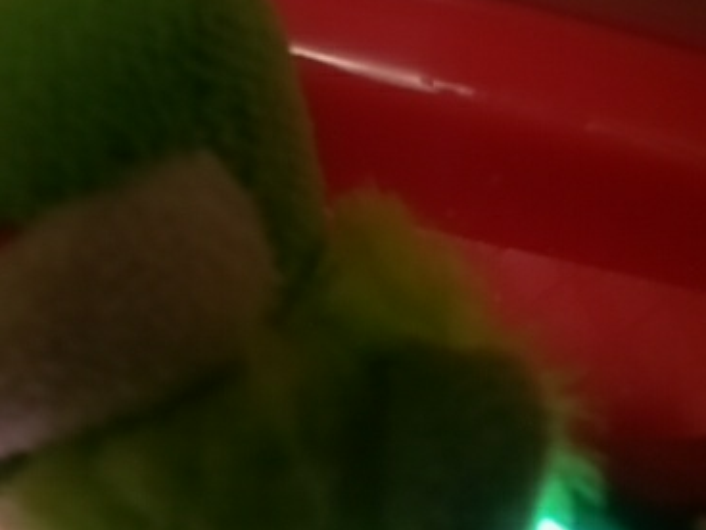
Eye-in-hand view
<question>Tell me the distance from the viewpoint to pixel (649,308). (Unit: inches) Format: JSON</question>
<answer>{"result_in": 3.2}</answer>
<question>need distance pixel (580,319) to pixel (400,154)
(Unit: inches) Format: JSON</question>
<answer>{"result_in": 1.1}</answer>
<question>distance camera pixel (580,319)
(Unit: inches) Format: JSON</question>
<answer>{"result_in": 3.1}</answer>
